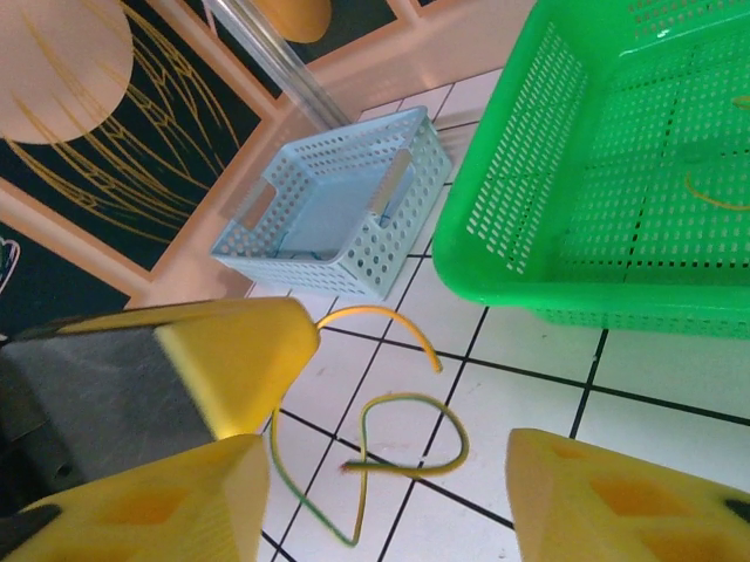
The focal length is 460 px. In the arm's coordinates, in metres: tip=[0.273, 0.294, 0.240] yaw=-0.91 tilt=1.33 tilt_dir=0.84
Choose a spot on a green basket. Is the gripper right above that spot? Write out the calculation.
Green basket: at (574, 221)
Going straight down, the gripper lands: below the picture
Gap right in the picture ≈ 0.050 m
Gap up in the picture ≈ 0.269 m
Picture right, in the arm's axes = (cos(yaw), sin(yaw)) = (cos(-0.91), sin(-0.91)) = (0.614, -0.790)
Picture up, in the arm's axes = (-sin(yaw), cos(yaw)) = (0.790, 0.614)
Move = gap right * picture right + gap up * picture up = 0.050 * (0.614, -0.790) + 0.269 * (0.790, 0.614) = (0.243, 0.126) m
Target = tip + move = (0.273, 0.294) + (0.243, 0.126) = (0.516, 0.420) m
Length of the move = sqrt(0.243^2 + 0.126^2) = 0.274 m
Lined up (within 0.02 m)? 0.274 >= 0.02, so no
